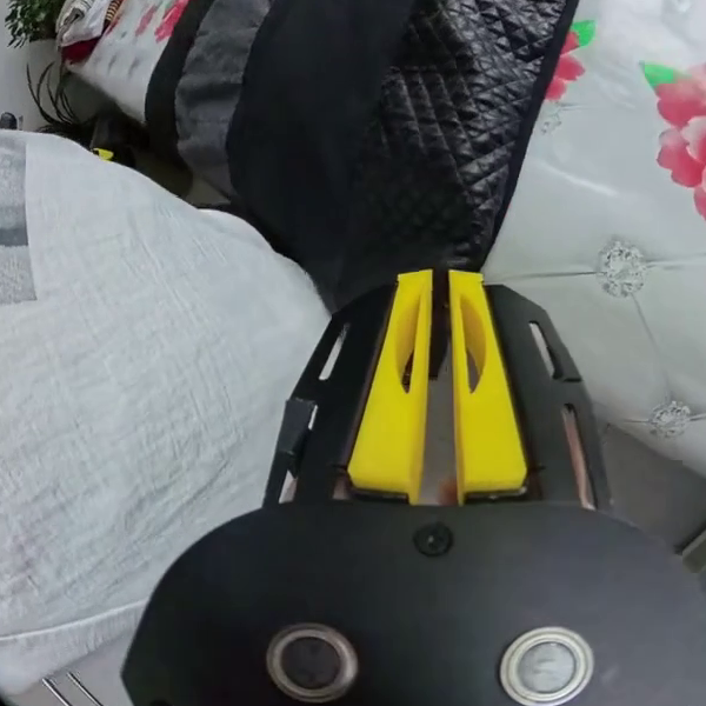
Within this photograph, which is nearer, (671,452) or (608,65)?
(608,65)

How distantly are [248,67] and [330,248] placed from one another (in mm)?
209

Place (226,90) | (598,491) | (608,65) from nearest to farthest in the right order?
(598,491) → (608,65) → (226,90)

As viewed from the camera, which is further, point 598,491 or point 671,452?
point 671,452

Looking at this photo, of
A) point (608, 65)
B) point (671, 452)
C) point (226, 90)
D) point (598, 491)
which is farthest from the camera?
point (226, 90)

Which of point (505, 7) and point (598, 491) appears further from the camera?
point (505, 7)

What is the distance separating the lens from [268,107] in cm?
24.2

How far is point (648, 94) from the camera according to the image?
11.1cm

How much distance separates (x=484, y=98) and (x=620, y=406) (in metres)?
0.237

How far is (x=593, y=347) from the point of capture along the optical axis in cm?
17.8

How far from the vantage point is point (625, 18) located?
0.309ft

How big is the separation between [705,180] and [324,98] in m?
0.299

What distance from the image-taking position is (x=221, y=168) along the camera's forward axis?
31.7 cm

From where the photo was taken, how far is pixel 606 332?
17.0 centimetres

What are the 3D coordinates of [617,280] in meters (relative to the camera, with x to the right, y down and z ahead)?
(0.164, -0.039, 0.157)

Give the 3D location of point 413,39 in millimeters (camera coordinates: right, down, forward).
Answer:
(33, -227, 165)

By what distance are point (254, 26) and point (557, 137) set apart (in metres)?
0.322

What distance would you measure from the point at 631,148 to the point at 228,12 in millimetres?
440

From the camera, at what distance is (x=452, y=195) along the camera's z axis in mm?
185

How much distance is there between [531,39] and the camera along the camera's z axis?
13.0 cm

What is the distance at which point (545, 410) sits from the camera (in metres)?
0.066

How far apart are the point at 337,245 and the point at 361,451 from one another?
218 millimetres

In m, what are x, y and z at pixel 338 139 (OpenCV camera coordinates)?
(-0.018, -0.162, 0.220)
